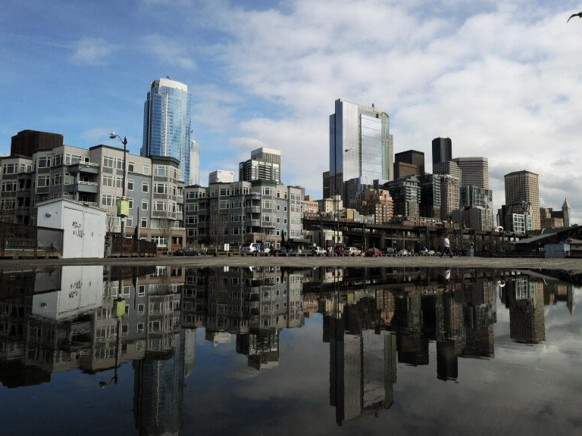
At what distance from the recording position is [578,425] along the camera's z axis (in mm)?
3035

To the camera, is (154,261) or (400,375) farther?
(154,261)

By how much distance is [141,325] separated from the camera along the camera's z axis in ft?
22.6

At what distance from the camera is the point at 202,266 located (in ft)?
90.6

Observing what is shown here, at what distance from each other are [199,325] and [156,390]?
3.28 m

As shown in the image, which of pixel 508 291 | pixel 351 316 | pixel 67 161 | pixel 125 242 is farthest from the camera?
pixel 67 161

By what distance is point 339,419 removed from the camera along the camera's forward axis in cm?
328

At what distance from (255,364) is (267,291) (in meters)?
7.92

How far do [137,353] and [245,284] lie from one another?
9.53m

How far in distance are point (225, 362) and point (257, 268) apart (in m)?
22.2

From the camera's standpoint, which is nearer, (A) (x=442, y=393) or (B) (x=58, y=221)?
(A) (x=442, y=393)

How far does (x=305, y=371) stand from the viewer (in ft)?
15.0

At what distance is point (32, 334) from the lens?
19.8 feet

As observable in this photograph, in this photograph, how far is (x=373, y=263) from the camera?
3831 centimetres

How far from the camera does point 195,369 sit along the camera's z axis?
4.61 metres

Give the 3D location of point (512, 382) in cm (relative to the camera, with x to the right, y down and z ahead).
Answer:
(216, 160, 402)

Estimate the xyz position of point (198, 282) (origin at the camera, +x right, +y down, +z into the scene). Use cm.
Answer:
(-335, 235, 1523)

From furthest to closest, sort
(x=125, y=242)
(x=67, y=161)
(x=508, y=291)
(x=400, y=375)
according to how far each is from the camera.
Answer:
(x=67, y=161) > (x=125, y=242) > (x=508, y=291) > (x=400, y=375)

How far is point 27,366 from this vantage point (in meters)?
4.56

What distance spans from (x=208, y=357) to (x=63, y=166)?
82.2 meters

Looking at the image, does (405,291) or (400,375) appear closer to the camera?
(400,375)

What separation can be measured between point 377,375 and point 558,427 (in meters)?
1.86

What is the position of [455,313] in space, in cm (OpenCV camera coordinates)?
(328, 191, 826)
